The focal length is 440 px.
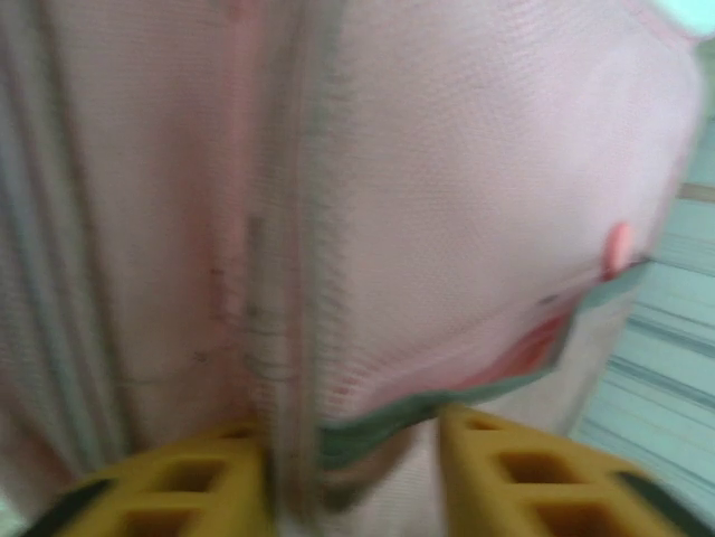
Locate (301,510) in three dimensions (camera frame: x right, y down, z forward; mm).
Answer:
(-9, 43, 75)

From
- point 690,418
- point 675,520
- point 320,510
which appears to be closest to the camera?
point 675,520

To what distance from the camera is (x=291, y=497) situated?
0.075m

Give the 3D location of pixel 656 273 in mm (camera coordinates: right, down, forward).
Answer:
(490, 13, 695)

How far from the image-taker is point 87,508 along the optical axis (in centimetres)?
5.8

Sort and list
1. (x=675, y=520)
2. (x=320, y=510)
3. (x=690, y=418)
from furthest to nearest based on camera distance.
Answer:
(x=690, y=418) > (x=320, y=510) > (x=675, y=520)

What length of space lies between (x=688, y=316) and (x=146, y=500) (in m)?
0.811

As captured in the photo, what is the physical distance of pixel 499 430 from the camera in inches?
3.05

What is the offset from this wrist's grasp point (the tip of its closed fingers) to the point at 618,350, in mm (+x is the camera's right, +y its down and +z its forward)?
(437, 106, 618)

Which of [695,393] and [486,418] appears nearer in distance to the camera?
[486,418]

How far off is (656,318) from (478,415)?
2.491 ft

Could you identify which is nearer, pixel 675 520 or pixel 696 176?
pixel 675 520

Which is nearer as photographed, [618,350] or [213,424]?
[213,424]

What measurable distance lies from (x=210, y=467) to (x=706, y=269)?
81.2cm

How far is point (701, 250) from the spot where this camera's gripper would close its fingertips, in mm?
785

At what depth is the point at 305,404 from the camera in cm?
7.3

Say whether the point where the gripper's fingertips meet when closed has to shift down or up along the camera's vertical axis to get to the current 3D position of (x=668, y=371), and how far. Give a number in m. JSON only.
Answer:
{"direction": "down", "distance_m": 0.130}

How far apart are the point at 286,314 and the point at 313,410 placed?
0.67 inches

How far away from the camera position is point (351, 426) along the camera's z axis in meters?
0.079

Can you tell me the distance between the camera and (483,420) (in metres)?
0.083

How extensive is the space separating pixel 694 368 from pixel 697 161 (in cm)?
32.3

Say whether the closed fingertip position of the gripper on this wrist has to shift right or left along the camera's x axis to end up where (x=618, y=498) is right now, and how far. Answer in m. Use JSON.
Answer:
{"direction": "right", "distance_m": 0.035}

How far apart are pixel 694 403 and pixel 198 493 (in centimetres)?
80.3

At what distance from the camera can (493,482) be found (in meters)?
0.062

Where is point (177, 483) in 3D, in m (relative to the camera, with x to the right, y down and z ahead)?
(-0.029, 0.036, 0.072)

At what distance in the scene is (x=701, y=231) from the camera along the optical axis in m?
0.667

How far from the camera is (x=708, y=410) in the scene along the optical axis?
24.76 inches
